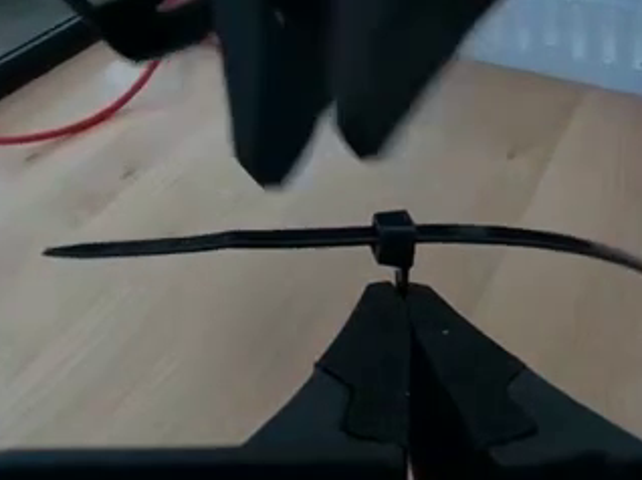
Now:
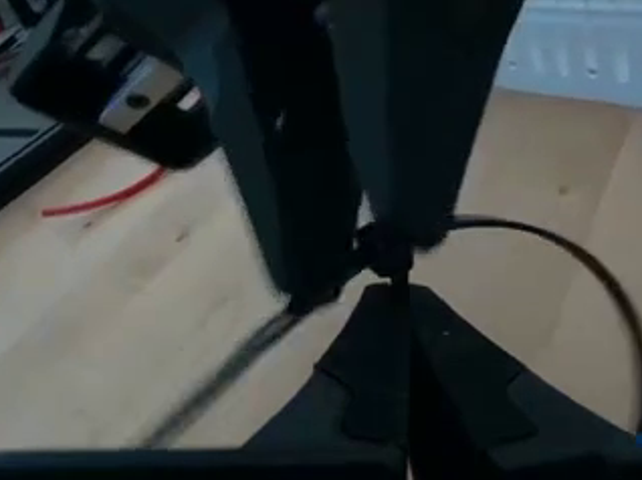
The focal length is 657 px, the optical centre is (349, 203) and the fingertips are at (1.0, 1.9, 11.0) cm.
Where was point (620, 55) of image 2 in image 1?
[579, 34]
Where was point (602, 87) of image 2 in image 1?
[558, 63]
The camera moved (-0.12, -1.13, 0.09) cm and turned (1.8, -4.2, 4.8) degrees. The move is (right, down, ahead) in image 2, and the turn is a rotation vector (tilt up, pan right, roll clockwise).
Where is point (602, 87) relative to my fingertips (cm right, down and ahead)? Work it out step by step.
Same point in image 1: (558, 63)
Lens distortion: small
Without the rotation = (558, 63) rotated by (-1.8, 4.2, -4.8) degrees = (599, 62)
Disparity in y = 62 - 87 = -25 px
Pixels from centre = 62 - 203 = -141 px
Depth = (focal length × move down - pixels from centre × move ahead) / disparity = (657 × (-1.13) - (-141) × 0.09) / (-25) = (-742.41 - (-12.69)) / (-25) = -729.72 / (-25) = 29.2 cm
Right of the camera = (x - centre x) × depth / focal length = (602 - 349) × 29.2 / 657 = 11.2 cm
Down from the camera = (y - centre y) × depth / focal length = (87 - 203) × 29.2 / 657 = -5.2 cm
From the fingertips = (right, down, depth) - fingertips = (11.2, -5.2, 29.2) - (1.0, 1.9, 11.0) = (10.2, -7.1, 18.2) cm
Would the fingertips close on that exact spot? no
